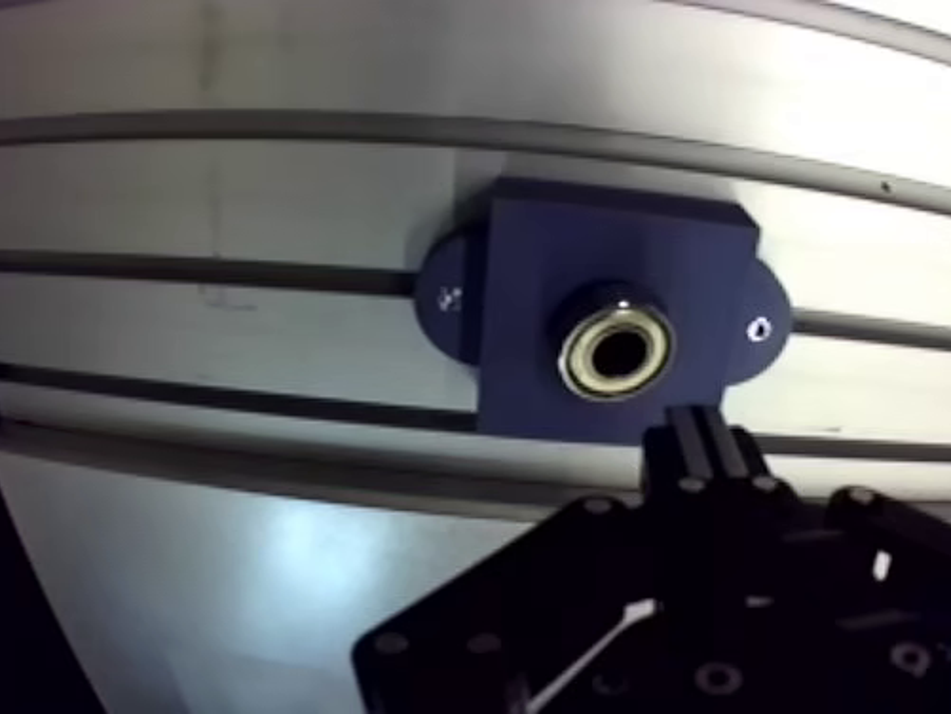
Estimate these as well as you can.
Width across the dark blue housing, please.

7.8cm

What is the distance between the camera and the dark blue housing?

19.7cm

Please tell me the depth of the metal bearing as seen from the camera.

20.7cm

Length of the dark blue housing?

11.9cm

